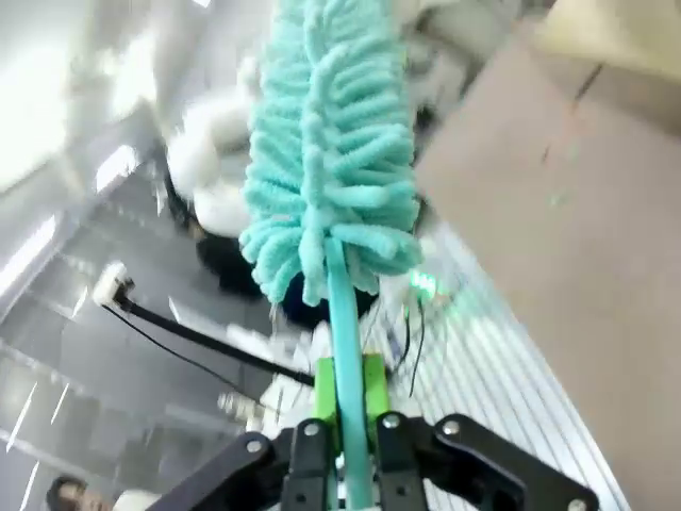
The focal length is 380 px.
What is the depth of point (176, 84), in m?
4.765
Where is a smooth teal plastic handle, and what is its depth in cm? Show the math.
Pixel: (348, 373)
Edge pixels: (334, 374), (362, 372)
Size in pixels = sqrt((362 - 334)^2 + (374 - 372)^2) = 28 px
Real size: about 1.0 cm
Distance from the camera = focal length * real size / size in pixels = 380 * 1.0 / 28 = 13.6 cm
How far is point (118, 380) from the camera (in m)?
2.485
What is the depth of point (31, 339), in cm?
216.7
